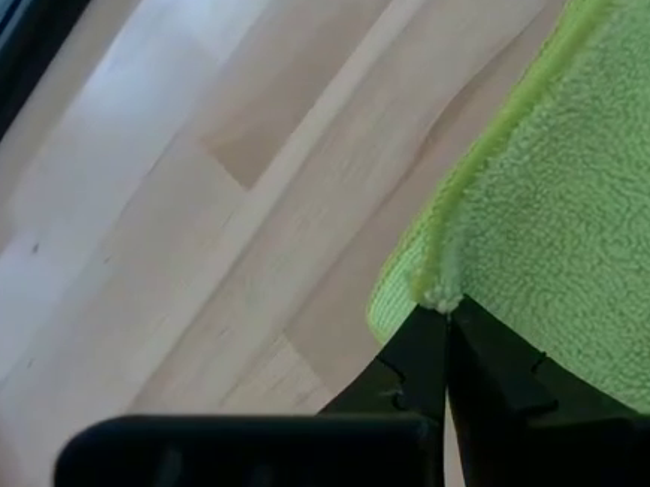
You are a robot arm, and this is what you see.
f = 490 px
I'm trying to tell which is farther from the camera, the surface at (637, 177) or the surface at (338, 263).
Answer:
The surface at (338, 263) is the more distant one.
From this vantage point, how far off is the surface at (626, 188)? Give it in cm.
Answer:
The camera is 10.9 cm from the surface at (626, 188).
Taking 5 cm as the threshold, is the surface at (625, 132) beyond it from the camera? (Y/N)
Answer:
Y
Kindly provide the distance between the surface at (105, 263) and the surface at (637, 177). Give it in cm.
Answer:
roughly 19.1 cm
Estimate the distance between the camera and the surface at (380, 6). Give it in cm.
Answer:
Roughly 16.3 cm.
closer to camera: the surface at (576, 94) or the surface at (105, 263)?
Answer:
Closer: the surface at (576, 94)
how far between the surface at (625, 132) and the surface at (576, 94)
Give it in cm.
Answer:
Just about 1.6 cm.
